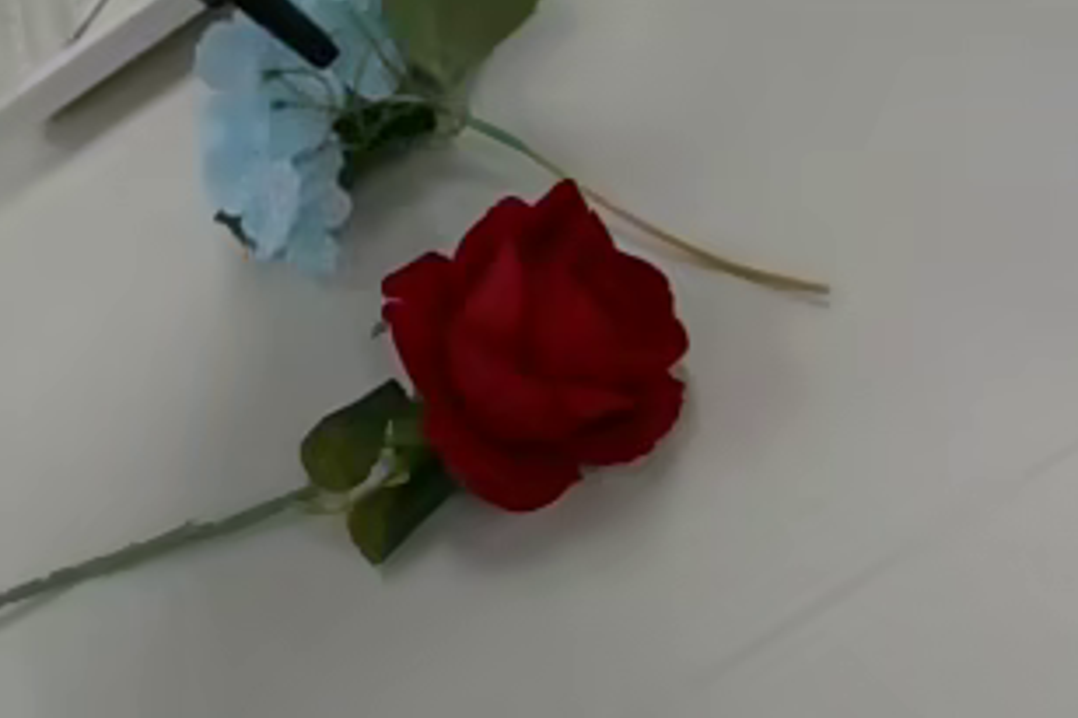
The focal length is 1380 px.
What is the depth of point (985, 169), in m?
0.431
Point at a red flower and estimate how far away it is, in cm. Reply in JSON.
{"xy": [533, 351], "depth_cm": 40.6}
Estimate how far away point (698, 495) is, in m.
0.409
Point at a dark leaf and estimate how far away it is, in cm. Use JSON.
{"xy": [337, 453], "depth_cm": 45.3}
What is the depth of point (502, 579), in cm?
42.6
